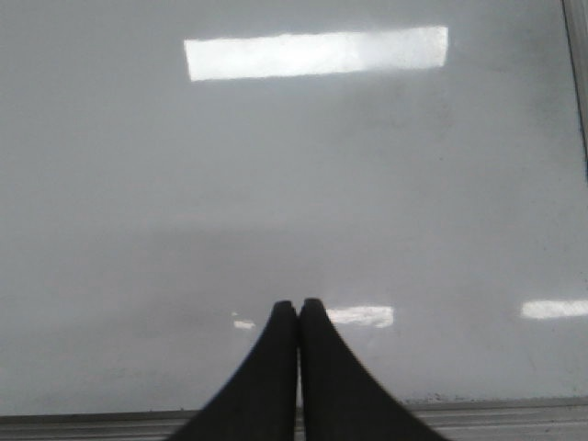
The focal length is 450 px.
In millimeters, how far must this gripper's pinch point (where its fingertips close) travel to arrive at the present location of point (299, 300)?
69

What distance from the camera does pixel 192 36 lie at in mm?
205

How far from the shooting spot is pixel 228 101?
7.90 inches

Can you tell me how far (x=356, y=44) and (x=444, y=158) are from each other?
6.5 cm

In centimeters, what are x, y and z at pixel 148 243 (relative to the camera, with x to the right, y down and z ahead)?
(-6.3, 1.3, 18.9)

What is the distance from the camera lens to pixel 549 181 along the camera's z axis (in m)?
0.197

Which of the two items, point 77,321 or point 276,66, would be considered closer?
point 77,321

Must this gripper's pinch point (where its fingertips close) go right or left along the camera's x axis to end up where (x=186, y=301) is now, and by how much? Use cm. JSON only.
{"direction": "left", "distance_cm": 4.6}

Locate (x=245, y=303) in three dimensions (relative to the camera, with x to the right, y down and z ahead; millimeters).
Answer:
(-21, 38, 185)

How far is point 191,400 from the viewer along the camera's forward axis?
17.8 cm

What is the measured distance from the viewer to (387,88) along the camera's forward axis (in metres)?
0.203

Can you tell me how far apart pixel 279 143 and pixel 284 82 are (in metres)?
0.029

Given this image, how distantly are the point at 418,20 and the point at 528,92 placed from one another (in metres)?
0.059

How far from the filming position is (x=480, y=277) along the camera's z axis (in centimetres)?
18.9

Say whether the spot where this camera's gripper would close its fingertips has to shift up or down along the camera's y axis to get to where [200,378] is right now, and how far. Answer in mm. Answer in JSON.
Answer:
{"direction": "down", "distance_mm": 35}

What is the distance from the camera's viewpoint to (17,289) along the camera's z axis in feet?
0.606

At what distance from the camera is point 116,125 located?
198 mm

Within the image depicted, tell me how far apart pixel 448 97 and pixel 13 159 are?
192 mm

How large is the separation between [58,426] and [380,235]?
0.484 ft

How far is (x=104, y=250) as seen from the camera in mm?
188

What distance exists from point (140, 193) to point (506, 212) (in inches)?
6.20

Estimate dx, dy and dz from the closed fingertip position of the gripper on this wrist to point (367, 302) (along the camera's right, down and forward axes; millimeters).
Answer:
(28, 6, 69)

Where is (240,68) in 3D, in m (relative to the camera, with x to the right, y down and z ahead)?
(-0.026, -0.064, 0.203)
